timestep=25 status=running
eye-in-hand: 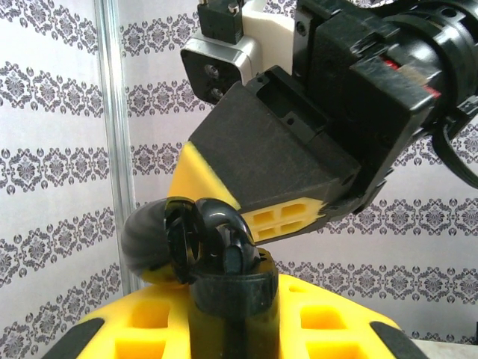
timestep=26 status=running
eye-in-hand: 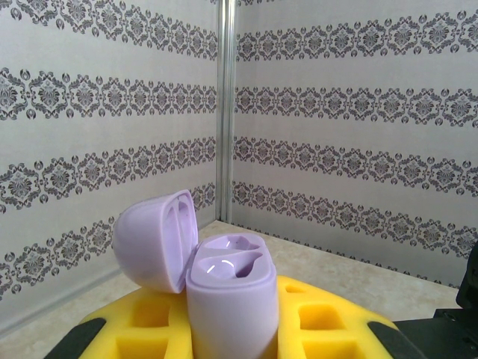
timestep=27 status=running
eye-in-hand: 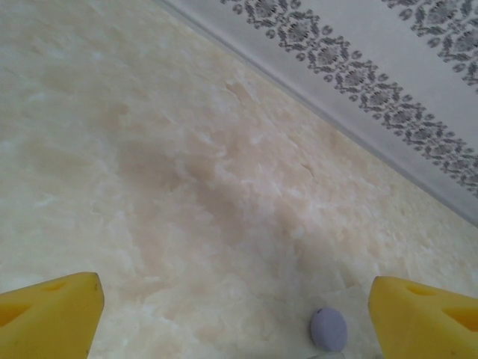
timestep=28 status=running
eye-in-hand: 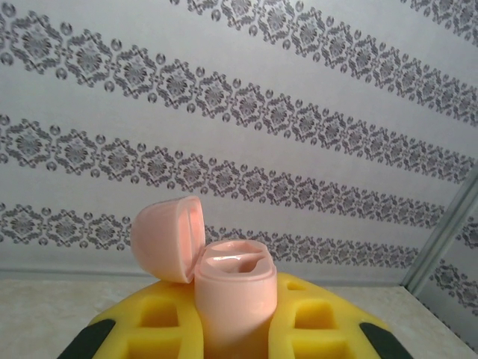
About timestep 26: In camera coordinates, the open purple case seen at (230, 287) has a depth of 5.7 centimetres.
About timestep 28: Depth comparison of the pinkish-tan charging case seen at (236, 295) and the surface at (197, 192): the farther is the surface at (197, 192).
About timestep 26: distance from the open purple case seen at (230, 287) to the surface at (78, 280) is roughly 59.1 centimetres
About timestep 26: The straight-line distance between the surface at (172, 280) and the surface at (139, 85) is 59.8 centimetres.
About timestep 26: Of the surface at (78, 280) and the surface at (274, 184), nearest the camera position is the surface at (78, 280).
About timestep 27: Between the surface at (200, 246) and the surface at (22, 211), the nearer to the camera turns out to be the surface at (22, 211).
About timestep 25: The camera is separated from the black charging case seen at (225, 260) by 6.5 centimetres.
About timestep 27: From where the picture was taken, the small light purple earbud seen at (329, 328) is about 34.0 centimetres away.
